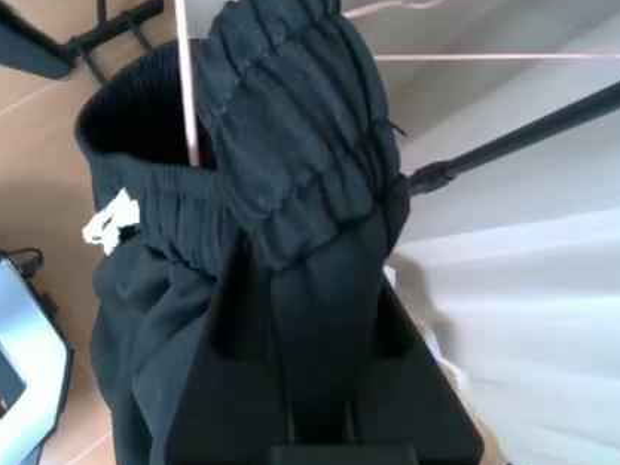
[request] Depth of the spot at pixel <458, 129> from the viewer?
[reply] The distance between the lens and the spot at pixel <458, 129> is 87.9 cm.
[request] Depth of the spot at pixel <2, 461> from the viewer?
[reply] The distance between the lens and the spot at pixel <2, 461> is 85.0 cm.
[request] Depth of the spot at pixel <15, 257> from the viewer?
[reply] The distance between the lens and the spot at pixel <15, 257> is 111.1 cm.
[request] Depth of the spot at pixel <49, 170> from the viewer?
[reply] The distance between the lens and the spot at pixel <49, 170> is 118.4 cm.
[request] Depth of the spot at pixel <528, 216> from the viewer?
[reply] The distance between the lens and the spot at pixel <528, 216> is 88.5 cm.
[request] Depth of the spot at pixel <610, 36> from the viewer?
[reply] The distance between the lens and the spot at pixel <610, 36> is 60.4 cm.
[request] For this image, determine the depth of the spot at pixel <544, 251>.
[reply] From the lens, the spot at pixel <544, 251> is about 91.9 cm away.
[request] distance the spot at pixel <528, 216> and the spot at pixel <544, 251>
[reply] As the crow flies, the spot at pixel <528, 216> to the spot at pixel <544, 251> is 8.4 cm.
